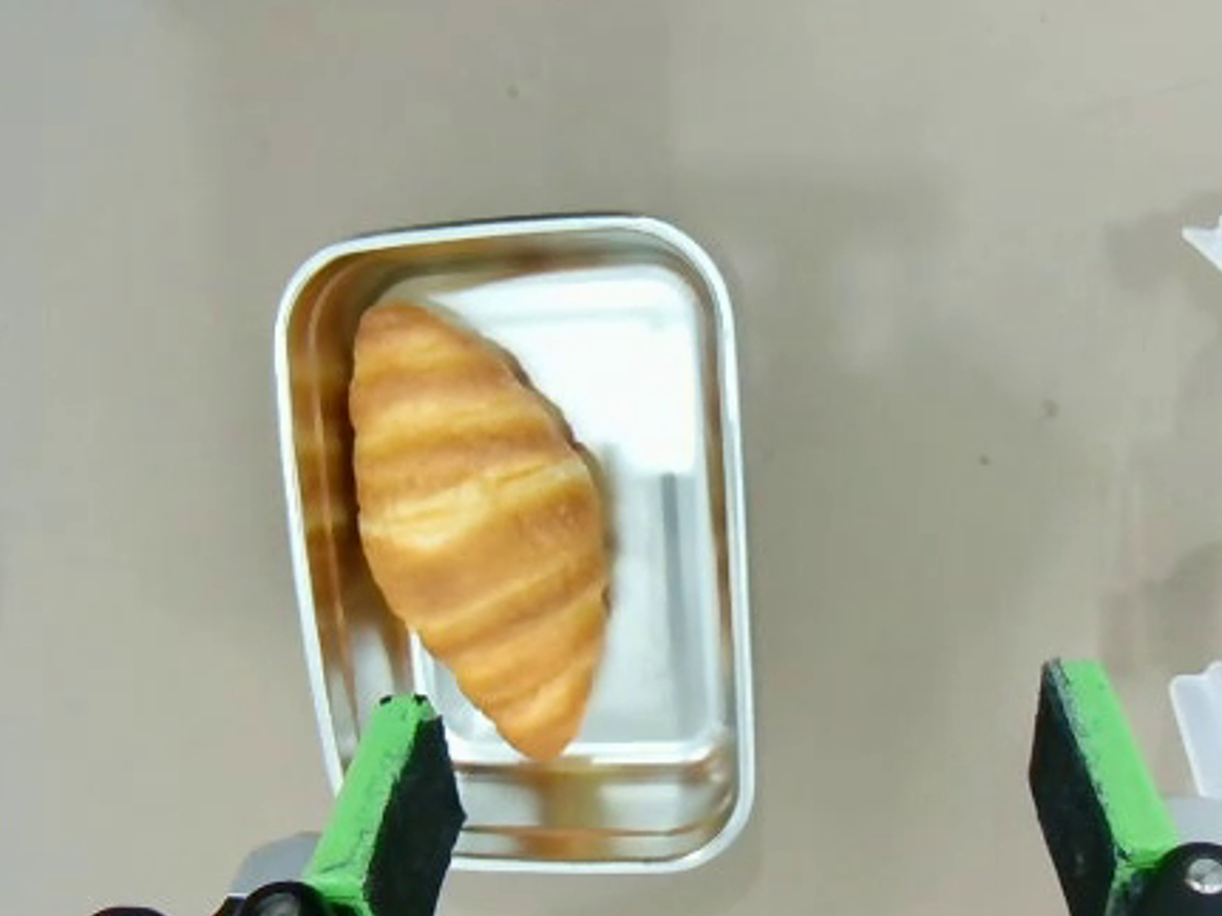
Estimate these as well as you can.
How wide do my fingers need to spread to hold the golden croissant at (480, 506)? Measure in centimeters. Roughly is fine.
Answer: My estimate is 7 centimeters.
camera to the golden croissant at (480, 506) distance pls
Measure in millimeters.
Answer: The depth is 277 millimeters.
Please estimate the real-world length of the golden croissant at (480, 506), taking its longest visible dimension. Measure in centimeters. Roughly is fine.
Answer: close to 12 centimeters
